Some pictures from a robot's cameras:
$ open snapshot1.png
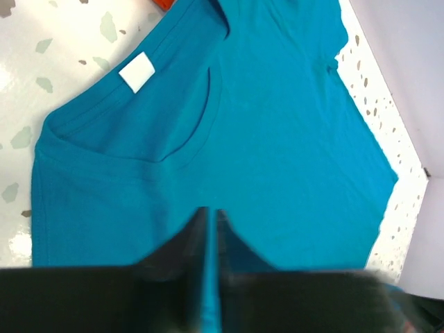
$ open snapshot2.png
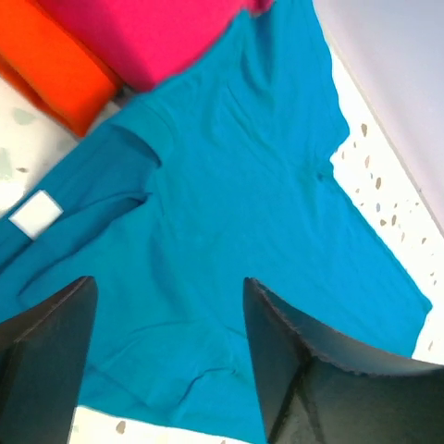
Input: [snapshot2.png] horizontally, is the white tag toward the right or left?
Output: Left.
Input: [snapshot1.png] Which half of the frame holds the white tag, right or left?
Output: Left.
